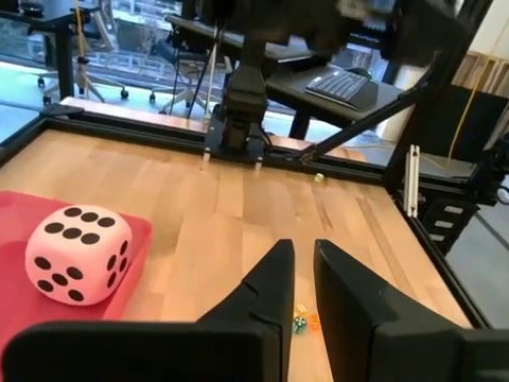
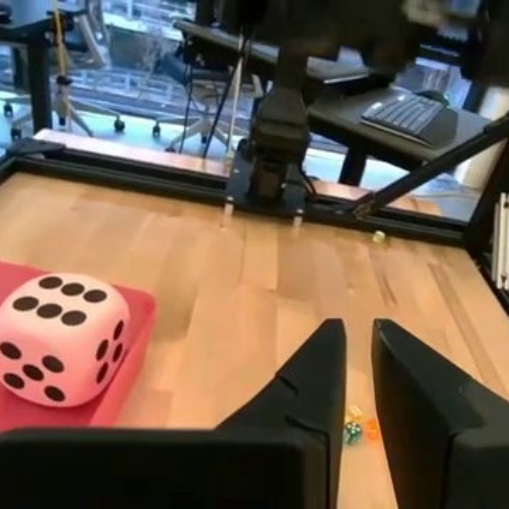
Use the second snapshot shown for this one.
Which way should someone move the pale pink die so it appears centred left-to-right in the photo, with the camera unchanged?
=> Right.
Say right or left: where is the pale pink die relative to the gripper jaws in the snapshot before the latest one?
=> Left.
